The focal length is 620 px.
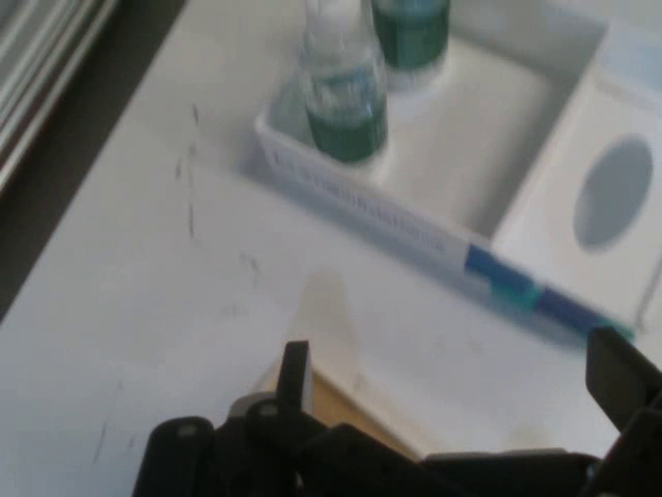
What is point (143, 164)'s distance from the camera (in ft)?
1.86

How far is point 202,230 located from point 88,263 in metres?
0.10

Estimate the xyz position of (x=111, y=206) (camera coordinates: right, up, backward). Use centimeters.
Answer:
(-19.5, 3.6, -55.5)

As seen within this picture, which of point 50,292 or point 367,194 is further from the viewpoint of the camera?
point 50,292

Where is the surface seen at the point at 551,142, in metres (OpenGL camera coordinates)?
(0.156, 0.075, -0.447)

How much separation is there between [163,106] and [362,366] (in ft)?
1.00

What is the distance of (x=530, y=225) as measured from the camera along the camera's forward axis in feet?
1.42

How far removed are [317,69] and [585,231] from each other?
21.2 centimetres

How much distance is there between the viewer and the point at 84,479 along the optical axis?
0.48m

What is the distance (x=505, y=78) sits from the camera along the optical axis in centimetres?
55.7

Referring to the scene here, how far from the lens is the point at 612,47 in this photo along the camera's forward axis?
49.5 centimetres

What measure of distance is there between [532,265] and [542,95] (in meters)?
0.20

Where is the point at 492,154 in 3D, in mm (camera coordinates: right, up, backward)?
(137, 79, -534)

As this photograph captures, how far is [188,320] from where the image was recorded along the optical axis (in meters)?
0.51

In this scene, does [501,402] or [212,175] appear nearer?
[501,402]

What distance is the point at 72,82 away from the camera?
73.2 centimetres

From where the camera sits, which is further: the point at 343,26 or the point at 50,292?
the point at 50,292

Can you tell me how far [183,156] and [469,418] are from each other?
33.0cm

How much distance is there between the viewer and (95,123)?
770 mm

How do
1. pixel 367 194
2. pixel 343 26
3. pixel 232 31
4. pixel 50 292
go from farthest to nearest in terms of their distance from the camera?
pixel 232 31 → pixel 50 292 → pixel 367 194 → pixel 343 26

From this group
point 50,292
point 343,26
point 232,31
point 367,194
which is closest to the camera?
point 343,26

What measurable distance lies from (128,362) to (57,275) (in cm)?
10.4

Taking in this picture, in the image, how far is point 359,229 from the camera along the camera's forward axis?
0.53 meters
